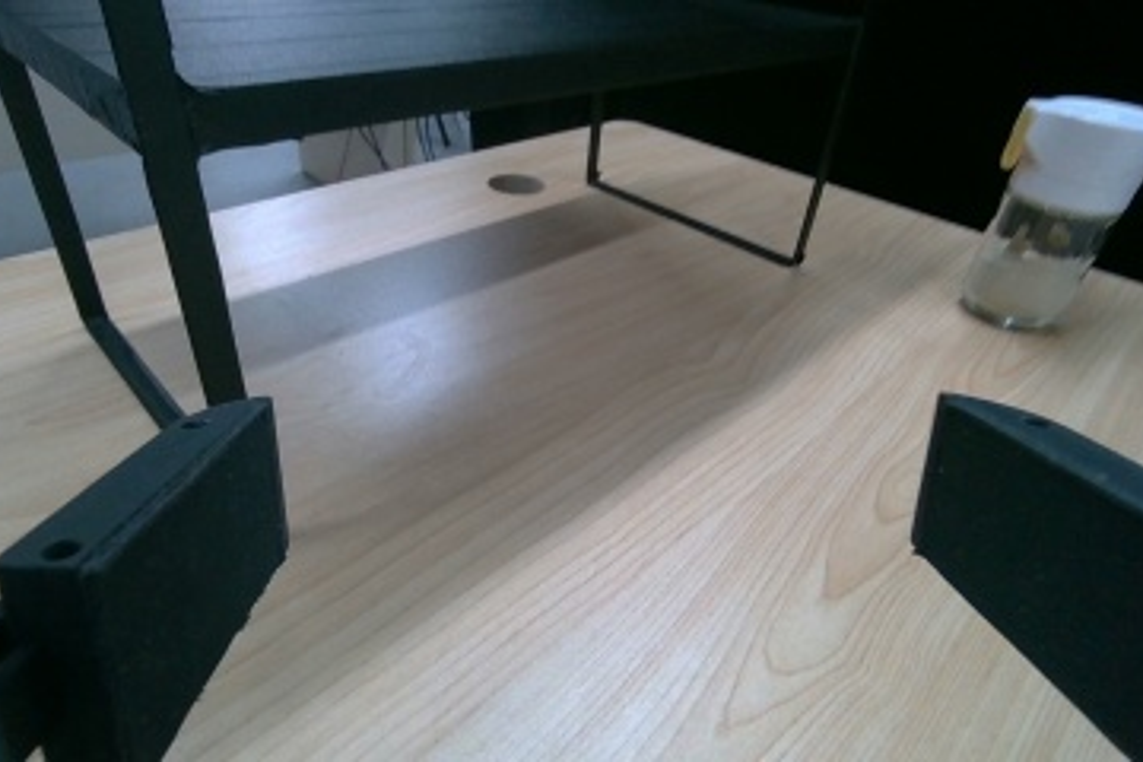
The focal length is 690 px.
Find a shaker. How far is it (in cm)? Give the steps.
Location: (1062, 217)
Endpoints: (1009, 178), (1105, 234)
Span in the image = sqrt((1105 - 1009)^2 + (234 - 178)^2) = 111 px
Actual span ≈ 6.1 cm
Depth = focal length * actual span / span in the image = 690 * 6.1 / 111 = 37.9 cm
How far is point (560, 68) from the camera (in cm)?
25.5
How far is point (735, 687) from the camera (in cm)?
22.4
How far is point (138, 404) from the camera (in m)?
0.322
